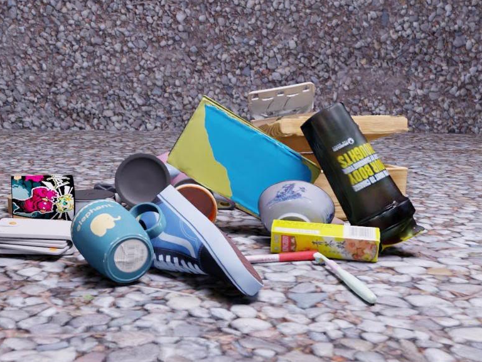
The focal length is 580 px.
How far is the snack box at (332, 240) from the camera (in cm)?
80.8
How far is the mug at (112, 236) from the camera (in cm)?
71.4
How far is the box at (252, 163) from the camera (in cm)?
91.6
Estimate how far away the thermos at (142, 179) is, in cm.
97.8
